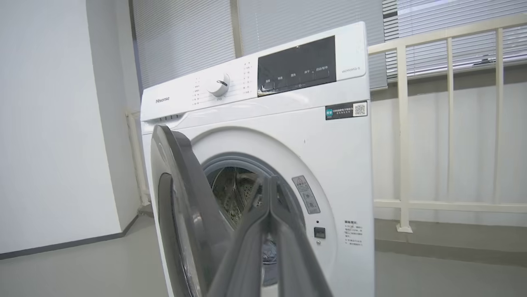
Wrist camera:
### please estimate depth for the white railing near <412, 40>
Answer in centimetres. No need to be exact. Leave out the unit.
90

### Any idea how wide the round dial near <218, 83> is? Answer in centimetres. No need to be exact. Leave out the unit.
5

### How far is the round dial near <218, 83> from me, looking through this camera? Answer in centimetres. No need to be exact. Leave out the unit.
41

